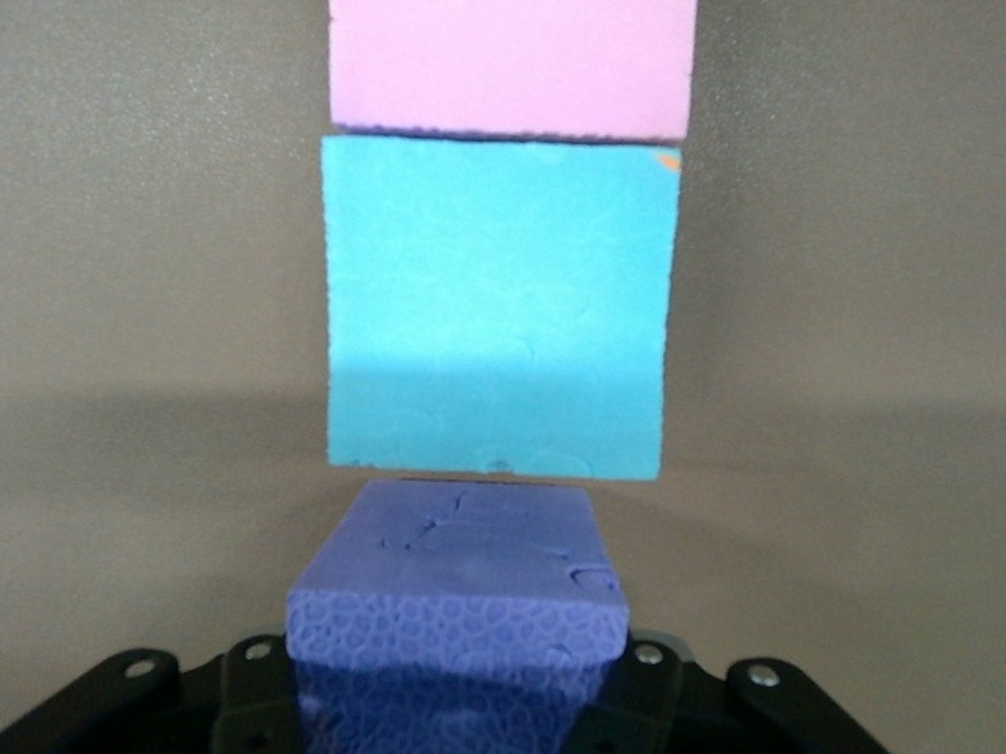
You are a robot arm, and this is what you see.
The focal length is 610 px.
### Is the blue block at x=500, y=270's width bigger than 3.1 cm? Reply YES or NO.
YES

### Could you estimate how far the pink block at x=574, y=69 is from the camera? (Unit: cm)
10.3

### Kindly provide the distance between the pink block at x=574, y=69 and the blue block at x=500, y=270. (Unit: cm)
3.6

